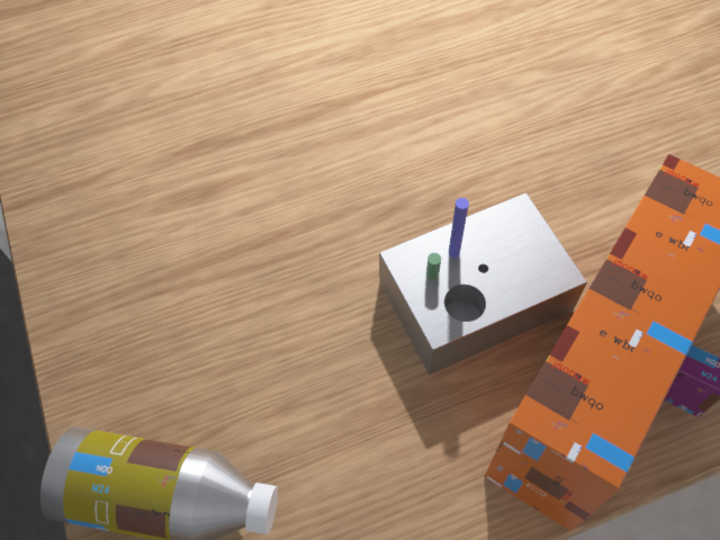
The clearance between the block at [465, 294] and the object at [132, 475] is 0.136 m.
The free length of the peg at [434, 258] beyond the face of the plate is 0.022 m.
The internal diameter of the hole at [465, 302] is 0.030 m.
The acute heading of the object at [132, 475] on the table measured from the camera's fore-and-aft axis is 77°.
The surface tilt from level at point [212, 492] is 32°.
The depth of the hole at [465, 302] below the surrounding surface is 0.027 m.
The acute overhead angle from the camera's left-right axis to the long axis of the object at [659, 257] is 56°.
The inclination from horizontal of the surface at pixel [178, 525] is 49°.
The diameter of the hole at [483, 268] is 0.008 m.
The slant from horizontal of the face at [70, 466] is 2°.
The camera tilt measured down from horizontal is 61°.
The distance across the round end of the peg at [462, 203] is 0.009 m.
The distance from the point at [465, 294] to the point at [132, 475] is 0.259 m.
